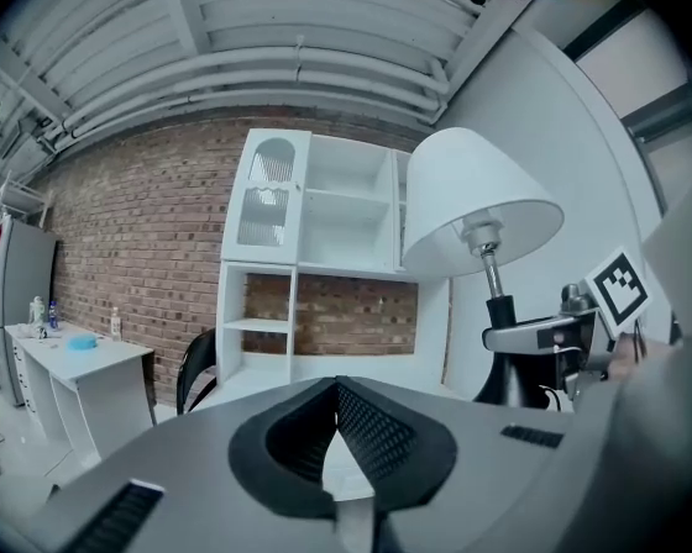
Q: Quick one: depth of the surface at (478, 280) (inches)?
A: 39.3 inches
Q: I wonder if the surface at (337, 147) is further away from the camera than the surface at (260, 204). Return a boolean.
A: true
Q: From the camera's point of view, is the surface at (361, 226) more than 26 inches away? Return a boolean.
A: true
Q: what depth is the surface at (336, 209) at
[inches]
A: 34.6 inches
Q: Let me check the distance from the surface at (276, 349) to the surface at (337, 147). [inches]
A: 43.0 inches
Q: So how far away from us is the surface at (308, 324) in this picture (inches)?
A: 37.8 inches
